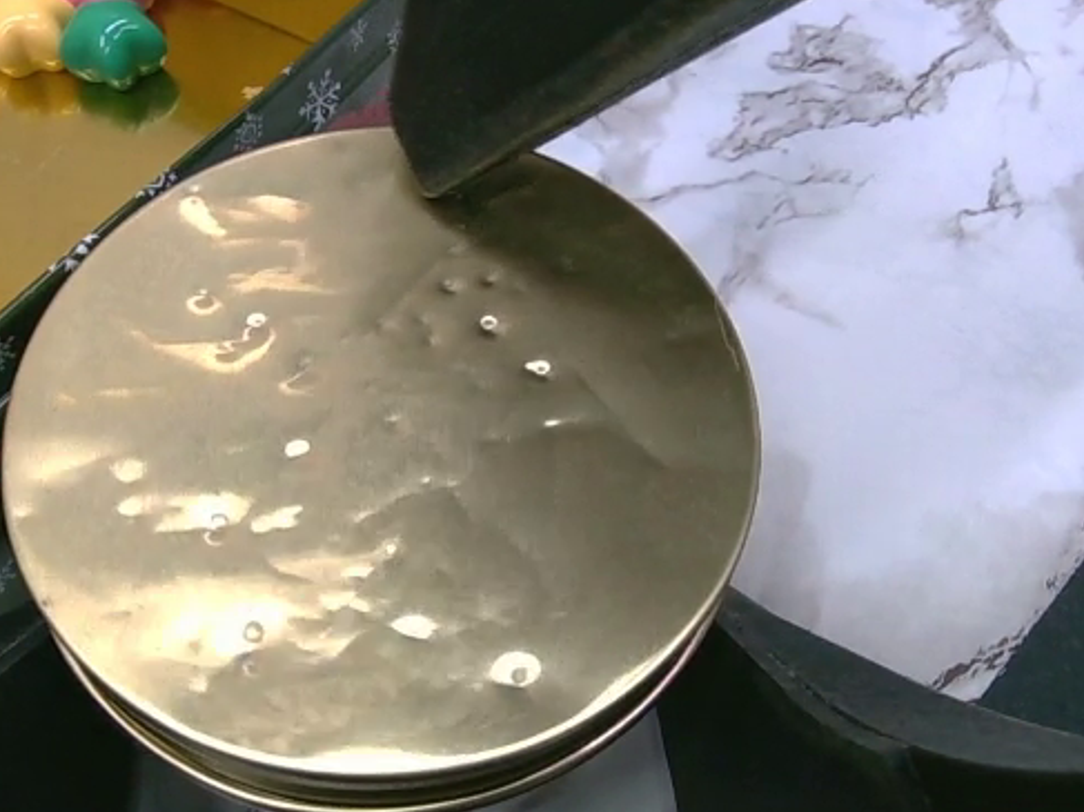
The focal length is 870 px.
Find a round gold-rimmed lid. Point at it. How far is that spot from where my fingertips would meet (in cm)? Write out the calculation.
Where the fingertips would meet: at (415, 572), depth ≈ 14.9 cm
Round gold-rimmed lid: at (381, 472), depth ≈ 9.0 cm
Ahead = object depth - fingertip depth = 9.0 - 14.9 = -5.9 cm
Right of the fingertips ≈ -0.1 cm
Down from the fingertips ≈ -1.8 cm
Distance = sqrt(ahead^2 + right^2 + down^2) = sqrt((-5.9)^2 + (-0.1)^2 + (-1.8)^2) = 6.2 cm
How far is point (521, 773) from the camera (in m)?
0.08
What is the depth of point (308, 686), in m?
0.08
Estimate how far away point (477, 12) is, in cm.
9.3
